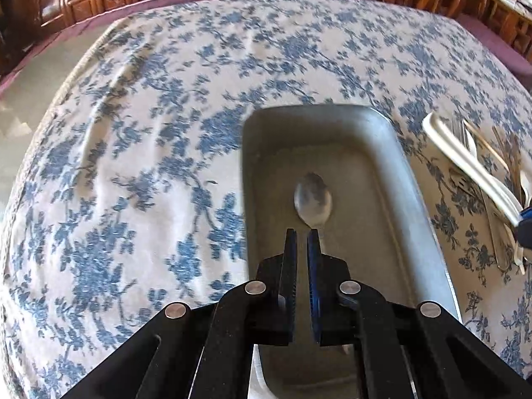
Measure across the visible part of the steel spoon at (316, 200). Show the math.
Real size ≈ 3.3 cm
Edge pixels: (293, 200), (332, 200)
Size in pixels = 332 − 293 = 39 px
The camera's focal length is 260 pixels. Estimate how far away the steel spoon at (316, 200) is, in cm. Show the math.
Depth = focal length × real size ÷ size in pixels = 260 × 3.3 ÷ 39 = 22.0 cm
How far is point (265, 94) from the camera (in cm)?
29.5
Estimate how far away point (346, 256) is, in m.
0.194
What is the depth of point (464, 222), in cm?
22.0
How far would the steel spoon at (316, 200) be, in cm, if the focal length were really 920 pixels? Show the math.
Depth = focal length × real size ÷ size in pixels = 920 × 3.3 ÷ 39 = 77.8 cm
